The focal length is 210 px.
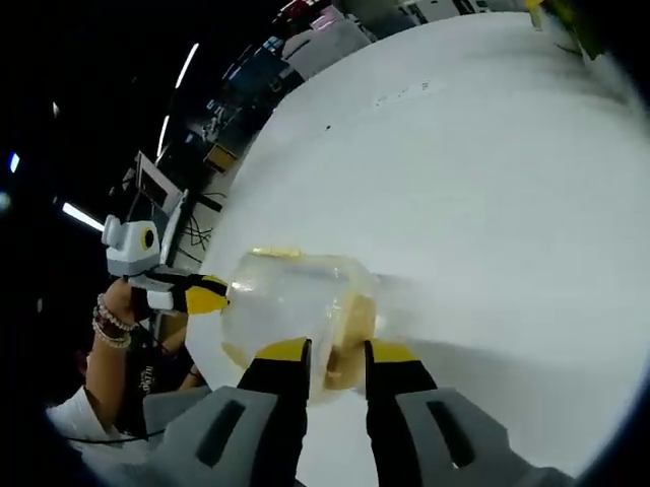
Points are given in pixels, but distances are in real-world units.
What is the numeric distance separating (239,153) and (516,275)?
5.687 meters

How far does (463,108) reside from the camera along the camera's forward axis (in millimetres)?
198

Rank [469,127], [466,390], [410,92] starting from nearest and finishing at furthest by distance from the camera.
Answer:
[466,390]
[469,127]
[410,92]

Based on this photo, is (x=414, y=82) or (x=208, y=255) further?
(x=208, y=255)

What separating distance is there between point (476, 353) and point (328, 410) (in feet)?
0.490

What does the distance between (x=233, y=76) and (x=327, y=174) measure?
5.615m

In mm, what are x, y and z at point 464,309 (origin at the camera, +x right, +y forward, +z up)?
(101, 137, -49)

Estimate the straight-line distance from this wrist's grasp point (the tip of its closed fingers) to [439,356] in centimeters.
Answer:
7.7

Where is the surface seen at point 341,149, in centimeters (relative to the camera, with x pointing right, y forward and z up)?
(1.5, 32.8, 15.9)

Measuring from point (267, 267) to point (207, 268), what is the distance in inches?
18.80

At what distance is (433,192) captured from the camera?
0.193 metres

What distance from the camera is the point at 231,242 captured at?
19.30 inches

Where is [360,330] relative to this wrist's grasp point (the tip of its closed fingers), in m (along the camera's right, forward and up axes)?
(0.005, -0.003, 0.004)

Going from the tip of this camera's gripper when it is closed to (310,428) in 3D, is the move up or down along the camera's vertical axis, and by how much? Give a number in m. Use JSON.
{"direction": "down", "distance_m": 0.143}

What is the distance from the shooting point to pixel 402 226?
20.3cm

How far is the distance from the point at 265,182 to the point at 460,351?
50.5cm

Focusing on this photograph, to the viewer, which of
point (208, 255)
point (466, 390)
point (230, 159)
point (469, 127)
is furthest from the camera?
point (230, 159)

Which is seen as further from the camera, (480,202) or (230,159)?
(230,159)

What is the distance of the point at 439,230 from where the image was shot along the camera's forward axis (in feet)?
0.577

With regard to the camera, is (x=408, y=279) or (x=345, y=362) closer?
(x=345, y=362)

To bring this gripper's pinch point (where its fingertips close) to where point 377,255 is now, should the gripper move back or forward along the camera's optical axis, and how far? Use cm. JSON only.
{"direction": "forward", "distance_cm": 8.3}

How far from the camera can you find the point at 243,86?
3.791 metres

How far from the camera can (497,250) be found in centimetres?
13.5

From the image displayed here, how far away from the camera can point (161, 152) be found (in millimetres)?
4158

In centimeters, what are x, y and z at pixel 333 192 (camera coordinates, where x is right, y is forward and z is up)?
(0.1, 29.5, 7.6)

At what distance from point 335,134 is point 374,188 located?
188mm

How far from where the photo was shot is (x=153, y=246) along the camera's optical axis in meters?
0.210
